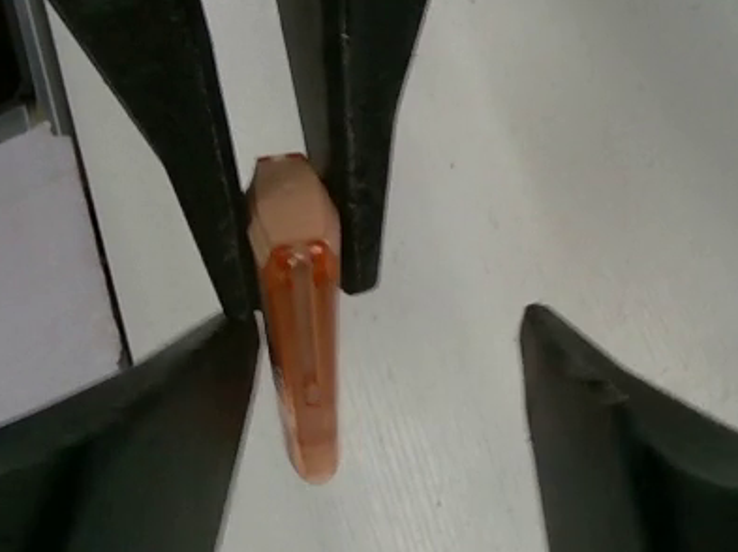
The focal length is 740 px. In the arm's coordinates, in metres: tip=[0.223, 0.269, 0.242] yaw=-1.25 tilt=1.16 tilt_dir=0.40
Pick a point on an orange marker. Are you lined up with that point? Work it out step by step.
Orange marker: at (295, 220)
Going straight down, the gripper lands at: (388, 321)
Error right in the image: about -0.005 m
Error up in the image: about 0.009 m
Image right, in the arm's axes = (cos(yaw), sin(yaw)) = (cos(-1.25), sin(-1.25)) = (0.315, -0.949)
Image up, in the arm's axes = (-sin(yaw), cos(yaw)) = (0.949, 0.315)
Move = error right * image right + error up * image up = -0.005 * (0.315, -0.949) + 0.009 * (0.949, 0.315) = (0.007, 0.008) m
New position = tip + move = (0.223, 0.269) + (0.007, 0.008) = (0.230, 0.277) m
Distance to move = sqrt(0.007^2 + 0.008^2) = 0.011 m
Lined up (within 0.02 m)? 0.011 < 0.02, so yes
